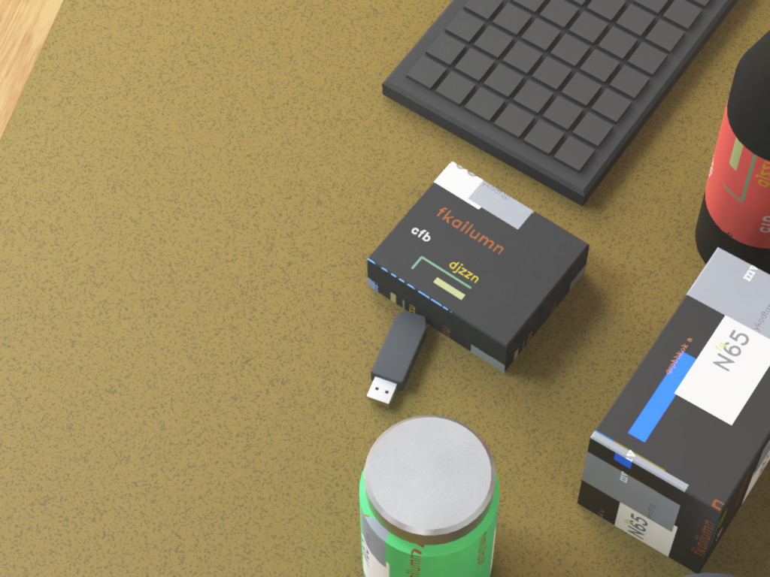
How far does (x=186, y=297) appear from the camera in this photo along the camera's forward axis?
1008 millimetres

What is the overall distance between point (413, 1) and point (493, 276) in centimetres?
20.4

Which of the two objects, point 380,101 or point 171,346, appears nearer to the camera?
point 171,346

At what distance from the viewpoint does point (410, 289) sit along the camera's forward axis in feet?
3.217

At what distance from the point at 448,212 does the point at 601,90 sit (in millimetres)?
123

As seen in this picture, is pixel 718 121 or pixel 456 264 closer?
pixel 456 264

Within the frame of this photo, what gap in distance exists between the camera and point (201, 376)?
984mm

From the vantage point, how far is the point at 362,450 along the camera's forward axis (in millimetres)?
963

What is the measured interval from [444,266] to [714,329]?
0.148 meters

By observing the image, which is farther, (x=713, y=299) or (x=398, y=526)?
(x=713, y=299)

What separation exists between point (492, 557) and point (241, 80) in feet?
1.064

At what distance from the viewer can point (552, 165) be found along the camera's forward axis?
1030mm

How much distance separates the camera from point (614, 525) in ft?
3.092

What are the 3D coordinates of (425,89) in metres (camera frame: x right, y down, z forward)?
(0.022, -0.109, 1.056)

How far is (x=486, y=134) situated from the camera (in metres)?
1.040

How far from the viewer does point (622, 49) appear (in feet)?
3.492

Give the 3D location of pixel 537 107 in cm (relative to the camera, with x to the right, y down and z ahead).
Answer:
(8.2, -9.8, 104.6)
